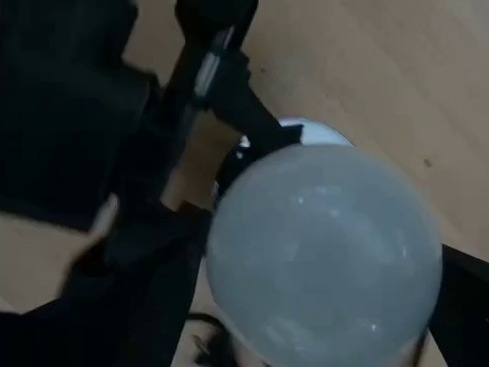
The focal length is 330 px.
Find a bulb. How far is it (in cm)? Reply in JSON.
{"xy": [324, 246], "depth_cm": 7.6}
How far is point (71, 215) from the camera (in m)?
0.088
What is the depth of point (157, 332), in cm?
7.7
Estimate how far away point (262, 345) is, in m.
0.080
